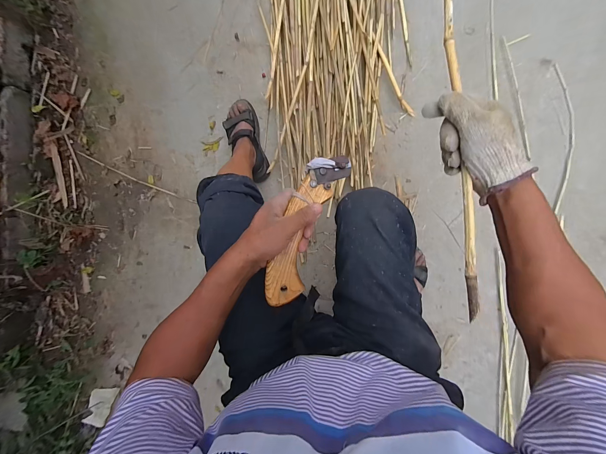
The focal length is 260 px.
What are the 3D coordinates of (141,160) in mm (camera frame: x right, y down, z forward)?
(-598, -245, 976)

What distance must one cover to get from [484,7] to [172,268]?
1.367 m

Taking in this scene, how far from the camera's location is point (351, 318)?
0.480 metres

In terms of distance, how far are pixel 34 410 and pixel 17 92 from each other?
1169mm

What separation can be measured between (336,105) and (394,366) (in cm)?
76.0

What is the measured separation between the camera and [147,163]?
38.22 inches

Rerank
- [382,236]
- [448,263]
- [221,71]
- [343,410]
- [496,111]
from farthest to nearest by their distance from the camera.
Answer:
[221,71] > [448,263] > [382,236] > [496,111] > [343,410]

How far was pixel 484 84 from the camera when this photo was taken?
85.3cm

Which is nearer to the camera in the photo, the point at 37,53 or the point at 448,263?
the point at 448,263

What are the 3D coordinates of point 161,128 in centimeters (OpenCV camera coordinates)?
(-52.0, -36.3, 97.2)

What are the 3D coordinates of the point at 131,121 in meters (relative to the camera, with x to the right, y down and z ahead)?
(-0.640, -0.394, 0.983)

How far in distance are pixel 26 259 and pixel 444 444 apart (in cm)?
126.6

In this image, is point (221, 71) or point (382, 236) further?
point (221, 71)

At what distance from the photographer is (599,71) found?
0.857 meters

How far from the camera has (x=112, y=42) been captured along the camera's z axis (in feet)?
3.248

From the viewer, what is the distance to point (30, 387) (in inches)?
37.57

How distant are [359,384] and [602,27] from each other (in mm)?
1370

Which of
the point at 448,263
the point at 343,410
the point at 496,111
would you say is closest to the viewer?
the point at 343,410

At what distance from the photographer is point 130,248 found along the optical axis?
98.4 centimetres

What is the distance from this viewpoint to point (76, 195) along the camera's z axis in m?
1.015

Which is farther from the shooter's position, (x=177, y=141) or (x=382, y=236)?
(x=177, y=141)

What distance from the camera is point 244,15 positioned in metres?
0.925

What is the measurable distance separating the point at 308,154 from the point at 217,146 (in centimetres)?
34.5
